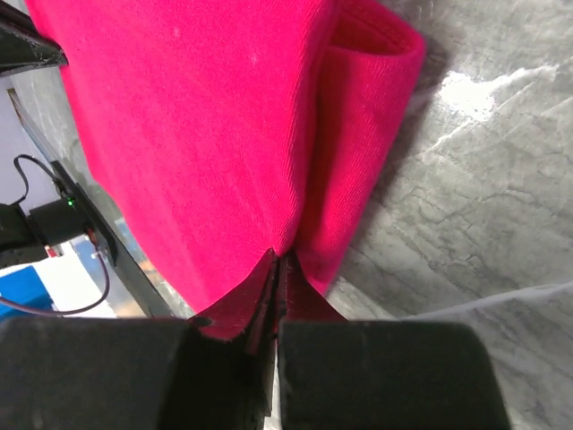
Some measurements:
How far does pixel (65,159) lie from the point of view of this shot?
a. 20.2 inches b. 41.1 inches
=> a
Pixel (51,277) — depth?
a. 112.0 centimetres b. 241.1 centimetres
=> b
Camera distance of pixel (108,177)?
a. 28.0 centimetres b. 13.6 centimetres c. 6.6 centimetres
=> a
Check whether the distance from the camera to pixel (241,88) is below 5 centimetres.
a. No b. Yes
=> a
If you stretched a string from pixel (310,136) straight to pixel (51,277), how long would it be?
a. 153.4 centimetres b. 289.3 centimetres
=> b
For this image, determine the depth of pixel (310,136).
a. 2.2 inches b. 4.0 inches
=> b
